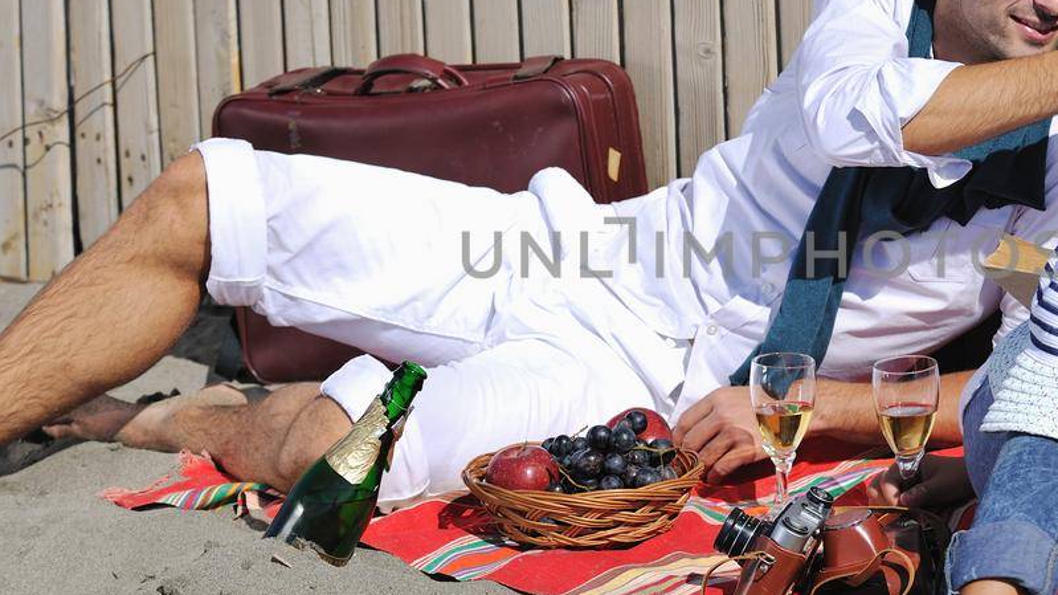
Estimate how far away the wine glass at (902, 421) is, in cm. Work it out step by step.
Edge pixels: (906, 355), (906, 488)
Actual size ≈ 21.4 cm
Size in pixels = 488 − 355 = 133 px
Focal length ≈ 1820 px
Depth = focal length × actual size / size in pixels = 1820 × 21.4 / 133 = 292.8 cm
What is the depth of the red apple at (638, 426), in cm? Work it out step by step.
Edge pixels: (606, 422), (669, 426)
Actual size ≈ 12.3 cm
Size in pixels = √((669 − 606)² + (426 − 422)²) = 63 px
Depth = focal length × actual size / size in pixels = 1820 × 12.3 / 63 = 355.3 cm
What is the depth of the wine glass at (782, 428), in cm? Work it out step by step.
Edge pixels: (782, 351), (782, 506)
Actual size ≈ 25.7 cm
Size in pixels = 506 − 351 = 155 px
Depth = focal length × actual size / size in pixels = 1820 × 25.7 / 155 = 301.8 cm
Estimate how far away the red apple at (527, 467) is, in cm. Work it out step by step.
Edge pixels: (487, 467), (560, 467)
Actual size ≈ 13.3 cm
Size in pixels = 560 − 487 = 73 px
Depth = focal length × actual size / size in pixels = 1820 × 13.3 / 73 = 331.6 cm
